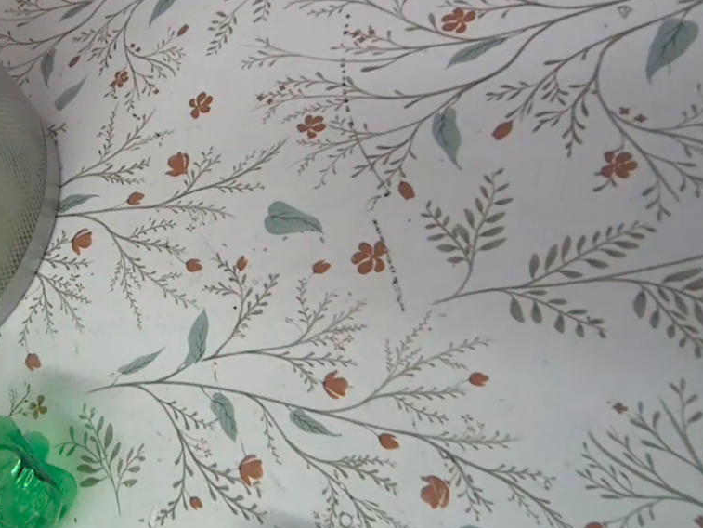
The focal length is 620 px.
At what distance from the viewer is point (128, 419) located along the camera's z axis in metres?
0.314

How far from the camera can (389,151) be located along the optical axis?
346 mm

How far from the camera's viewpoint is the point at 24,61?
430mm

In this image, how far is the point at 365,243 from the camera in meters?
0.329

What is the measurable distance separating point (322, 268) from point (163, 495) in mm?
132

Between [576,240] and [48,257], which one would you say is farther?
[48,257]

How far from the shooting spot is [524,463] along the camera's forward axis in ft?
0.935

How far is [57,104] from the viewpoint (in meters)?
0.407

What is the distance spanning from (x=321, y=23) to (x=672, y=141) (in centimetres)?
18.1

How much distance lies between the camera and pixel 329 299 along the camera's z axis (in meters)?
0.322

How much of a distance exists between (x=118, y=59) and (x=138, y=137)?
0.070 meters

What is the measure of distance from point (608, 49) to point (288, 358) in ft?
0.666

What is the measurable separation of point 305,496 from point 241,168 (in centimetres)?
16.8

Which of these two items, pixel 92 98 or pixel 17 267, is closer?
pixel 17 267

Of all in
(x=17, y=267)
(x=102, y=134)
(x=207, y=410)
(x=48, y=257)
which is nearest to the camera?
(x=207, y=410)

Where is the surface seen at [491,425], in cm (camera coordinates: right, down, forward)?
(5.2, 6.1, 29.1)

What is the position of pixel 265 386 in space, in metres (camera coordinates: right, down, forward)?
(-0.044, 0.056, 0.311)

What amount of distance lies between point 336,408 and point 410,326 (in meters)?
0.048

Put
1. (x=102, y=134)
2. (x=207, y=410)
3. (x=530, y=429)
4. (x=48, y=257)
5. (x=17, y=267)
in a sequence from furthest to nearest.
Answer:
(x=102, y=134) > (x=48, y=257) > (x=17, y=267) > (x=207, y=410) > (x=530, y=429)

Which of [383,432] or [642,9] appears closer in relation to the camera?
[383,432]

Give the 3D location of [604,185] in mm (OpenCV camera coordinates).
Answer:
(102, -33, 322)

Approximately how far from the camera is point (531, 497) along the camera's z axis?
280 millimetres

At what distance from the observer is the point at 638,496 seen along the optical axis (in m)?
0.277
